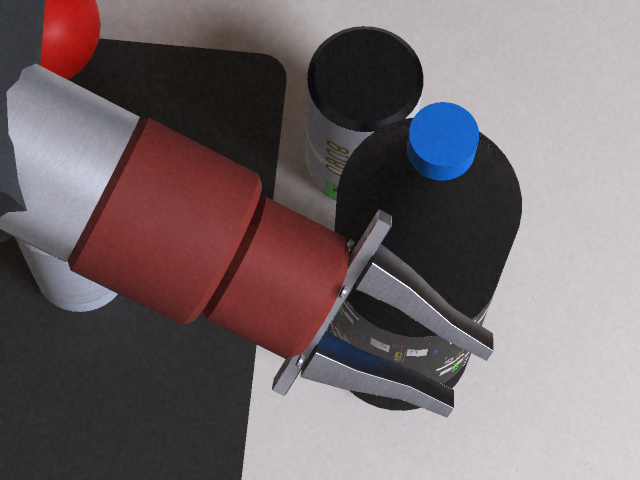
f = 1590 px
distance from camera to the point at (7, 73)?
approximately 55.7 cm
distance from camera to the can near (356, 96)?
approximately 89.3 cm
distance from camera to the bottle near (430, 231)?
approximately 71.5 cm
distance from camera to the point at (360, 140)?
approximately 90.3 cm
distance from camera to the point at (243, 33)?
approximately 104.2 cm
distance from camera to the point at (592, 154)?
approximately 101.6 cm
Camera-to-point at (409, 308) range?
approximately 59.1 cm
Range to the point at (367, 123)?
approximately 88.8 cm
